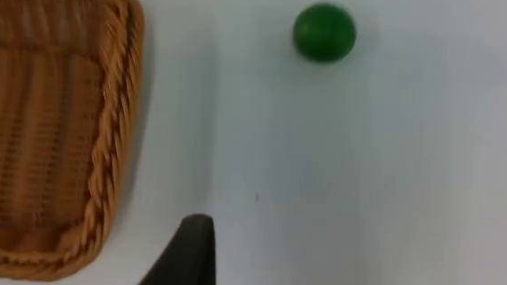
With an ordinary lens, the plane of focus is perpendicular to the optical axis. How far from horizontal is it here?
approx. 17 degrees
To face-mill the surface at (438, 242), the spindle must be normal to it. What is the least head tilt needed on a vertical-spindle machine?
approx. 0 degrees
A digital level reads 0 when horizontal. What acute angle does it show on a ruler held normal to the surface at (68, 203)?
approx. 88 degrees
